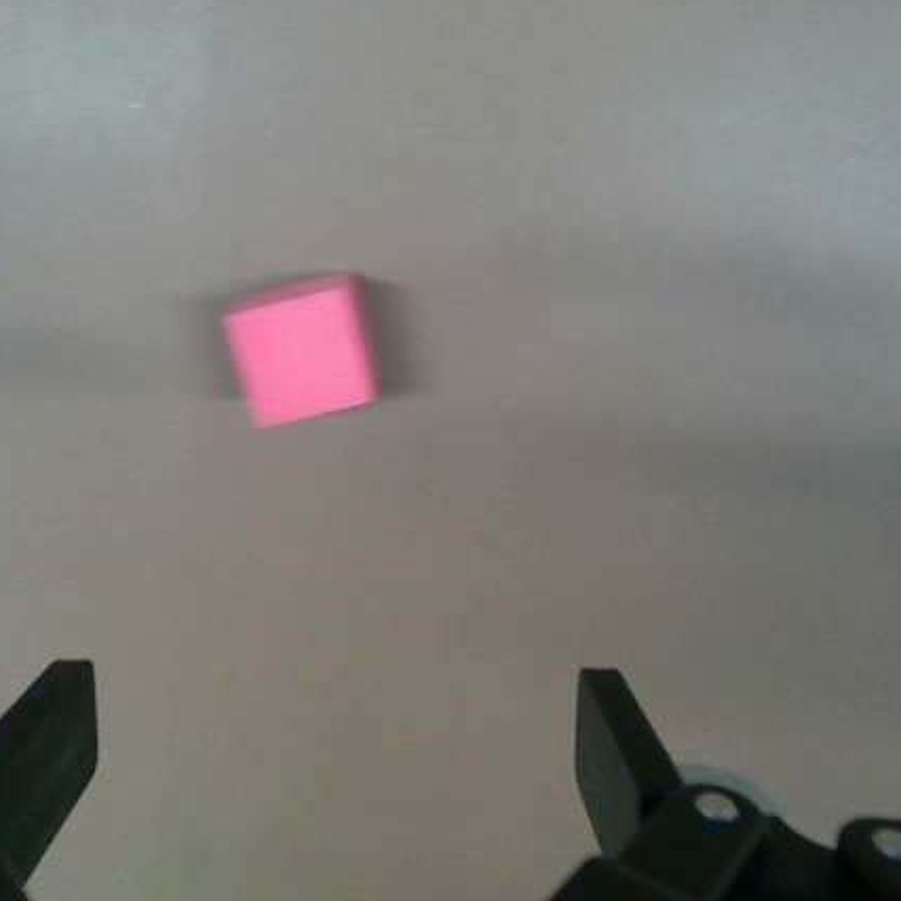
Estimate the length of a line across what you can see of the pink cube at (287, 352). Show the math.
Physical span ~ 6.4 cm
Edges: (237, 364), (365, 335)
Apparent span = sqrt((365 - 237)**2 + (364 - 335)**2) = 131 px
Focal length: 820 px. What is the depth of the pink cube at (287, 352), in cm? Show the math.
Distance = focal length * physical span / apparent span = 820 * 6.4 / 131 = 40.1 cm
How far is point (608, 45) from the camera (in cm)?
41.1
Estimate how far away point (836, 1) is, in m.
0.403
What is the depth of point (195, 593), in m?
0.506
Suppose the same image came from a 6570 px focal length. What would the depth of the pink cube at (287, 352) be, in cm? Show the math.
Distance = focal length * physical span / apparent span = 6570 * 6.4 / 131 = 321.0 cm
